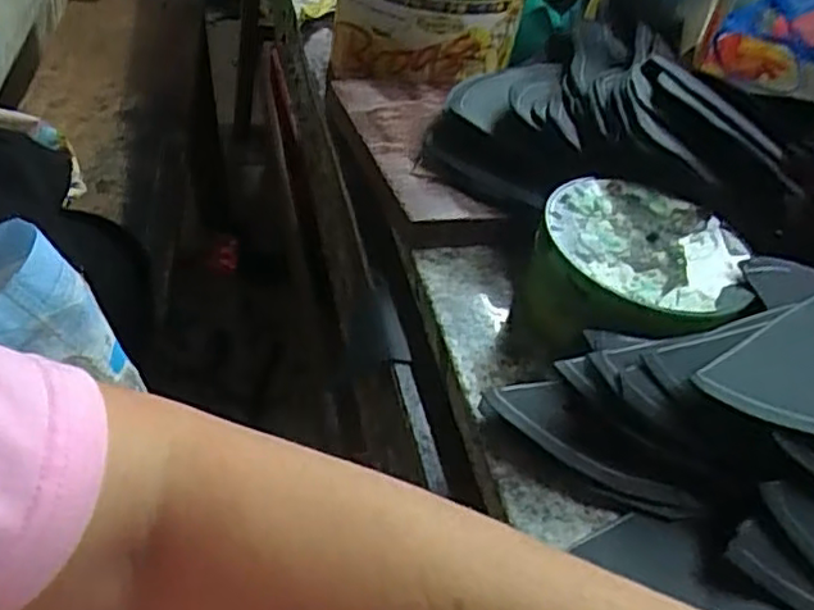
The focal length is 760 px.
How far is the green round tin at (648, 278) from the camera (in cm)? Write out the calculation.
Edge pixels: (514, 298), (755, 298)
Physical size: about 12.3 cm
Apparent size = 755 - 514 = 241 px
Depth = focal length * physical size / apparent size = 760 * 12.3 / 241 = 38.8 cm
